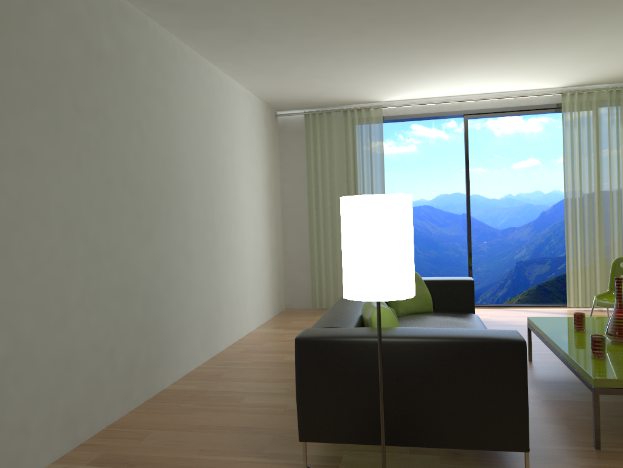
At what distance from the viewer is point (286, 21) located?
398 cm

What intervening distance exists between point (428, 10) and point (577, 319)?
7.84 ft

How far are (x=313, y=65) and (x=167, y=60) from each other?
155cm

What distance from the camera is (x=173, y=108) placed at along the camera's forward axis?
163 inches

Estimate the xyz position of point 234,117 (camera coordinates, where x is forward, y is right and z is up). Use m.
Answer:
(5.51, -0.79, 1.19)

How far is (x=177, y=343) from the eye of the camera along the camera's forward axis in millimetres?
4080

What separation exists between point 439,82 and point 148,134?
3486 millimetres

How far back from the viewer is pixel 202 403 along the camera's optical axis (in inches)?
138

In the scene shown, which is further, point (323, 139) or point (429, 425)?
point (323, 139)

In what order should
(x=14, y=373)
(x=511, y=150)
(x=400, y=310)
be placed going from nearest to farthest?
(x=14, y=373) → (x=400, y=310) → (x=511, y=150)

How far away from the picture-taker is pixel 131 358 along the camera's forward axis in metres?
3.44

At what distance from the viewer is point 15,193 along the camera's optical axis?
250 cm

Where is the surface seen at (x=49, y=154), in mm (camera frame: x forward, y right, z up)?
(2740, -1330, 403)

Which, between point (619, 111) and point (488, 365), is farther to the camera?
point (619, 111)

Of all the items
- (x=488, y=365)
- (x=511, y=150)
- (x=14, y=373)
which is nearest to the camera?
(x=488, y=365)

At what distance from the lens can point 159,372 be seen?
3789 mm

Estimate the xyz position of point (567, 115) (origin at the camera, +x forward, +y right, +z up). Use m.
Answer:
(6.39, 3.03, 1.40)

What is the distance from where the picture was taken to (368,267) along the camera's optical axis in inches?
78.8

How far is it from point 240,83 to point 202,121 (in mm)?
1183

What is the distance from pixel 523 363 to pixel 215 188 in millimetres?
3344

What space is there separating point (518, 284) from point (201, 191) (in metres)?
9.86

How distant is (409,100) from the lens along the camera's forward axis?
6.76m

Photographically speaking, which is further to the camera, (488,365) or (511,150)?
(511,150)
